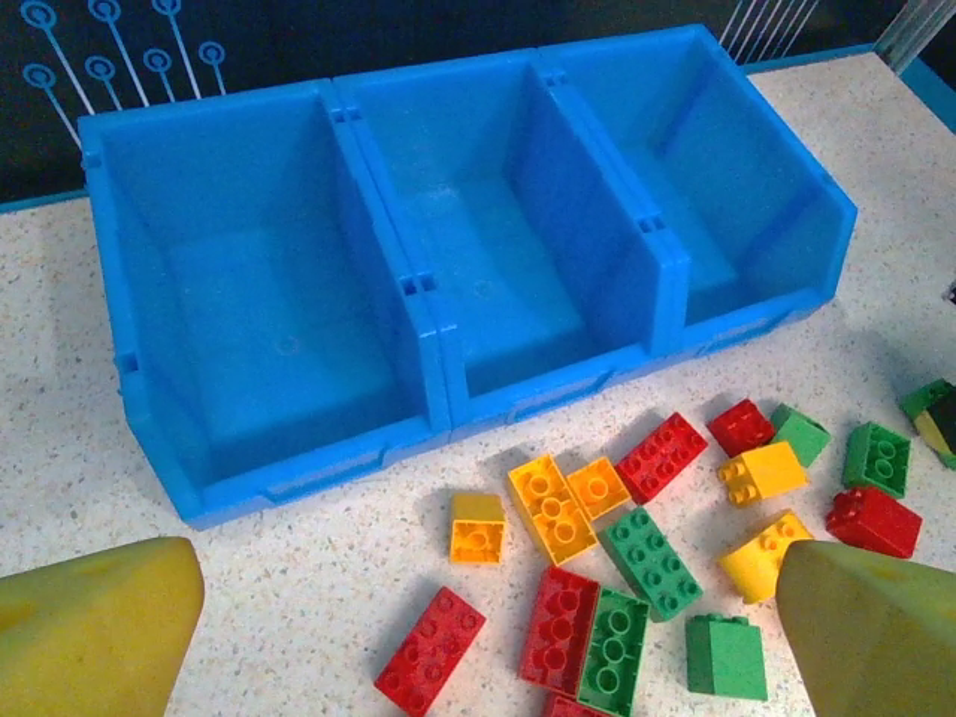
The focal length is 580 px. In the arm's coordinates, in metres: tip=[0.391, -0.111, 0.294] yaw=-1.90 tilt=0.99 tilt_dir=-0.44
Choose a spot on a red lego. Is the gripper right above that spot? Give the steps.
Red lego: at (450, 623)
Going straight down, the gripper lands at: (412, 646)
Gap right in the image: about 0.021 m
Gap up in the image: about 0.012 m
Image right, in the arm's axes = (cos(yaw), sin(yaw)) = (cos(-1.90), sin(-1.90)) = (-0.323, -0.946)
Image up, in the arm's axes = (-sin(yaw), cos(yaw)) = (0.946, -0.323)
Move = gap right * image right + gap up * image up = 0.021 * (-0.323, -0.946) + 0.012 * (0.946, -0.323) = (0.005, -0.024) m
Target = tip + move = (0.391, -0.111) + (0.005, -0.024) = (0.396, -0.135) m
Distance to move = sqrt(0.005^2 + (-0.024)^2) = 0.025 m
Lined up (within 0.02 m)? 0.025 >= 0.02, so no
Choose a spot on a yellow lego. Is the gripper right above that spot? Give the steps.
Yellow lego: at (556, 522)
Going straight down, the gripper lands at: (412, 646)
Gap right in the image: about 0.085 m
Gap up in the image: about 0.071 m
Image right, in the arm's axes = (cos(yaw), sin(yaw)) = (cos(-1.90), sin(-1.90)) = (-0.323, -0.946)
Image up, in the arm's axes = (-sin(yaw), cos(yaw)) = (0.946, -0.323)
Move = gap right * image right + gap up * image up = 0.085 * (-0.323, -0.946) + 0.071 * (0.946, -0.323) = (0.040, -0.103) m
Target = tip + move = (0.391, -0.111) + (0.040, -0.103) = (0.431, -0.214) m
Distance to move = sqrt(0.040^2 + (-0.103)^2) = 0.110 m
Lined up (within 0.02 m)? 0.110 >= 0.02, so no
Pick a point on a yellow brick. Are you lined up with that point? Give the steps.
Yellow brick: at (768, 471)
Going straight down, the gripper lands at: (412, 646)
Gap right in the image: about 0.228 m
Gap up in the image: about 0.106 m
Image right, in the arm's axes = (cos(yaw), sin(yaw)) = (cos(-1.90), sin(-1.90)) = (-0.323, -0.946)
Image up, in the arm's axes = (-sin(yaw), cos(yaw)) = (0.946, -0.323)
Move = gap right * image right + gap up * image up = 0.228 * (-0.323, -0.946) + 0.106 * (0.946, -0.323) = (0.027, -0.250) m
Target = tip + move = (0.391, -0.111) + (0.027, -0.250) = (0.418, -0.361) m
Distance to move = sqrt(0.027^2 + (-0.250)^2) = 0.251 m
Lined up (within 0.02 m)? 0.251 >= 0.02, so no
